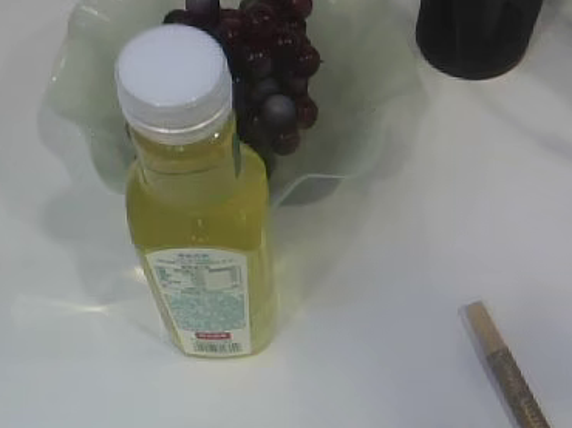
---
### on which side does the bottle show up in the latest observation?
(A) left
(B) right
(A) left

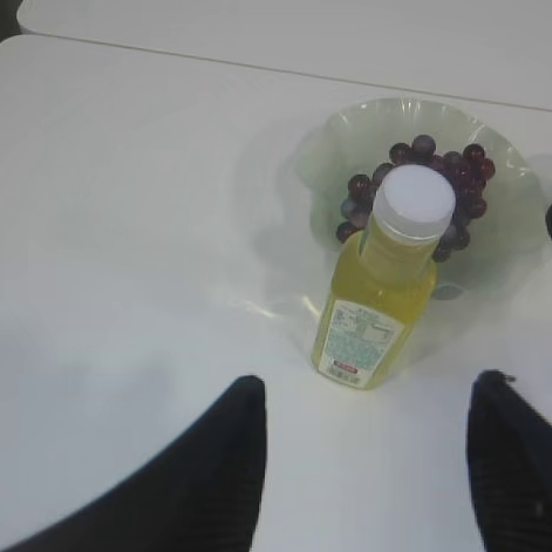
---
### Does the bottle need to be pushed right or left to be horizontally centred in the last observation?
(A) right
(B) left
(B) left

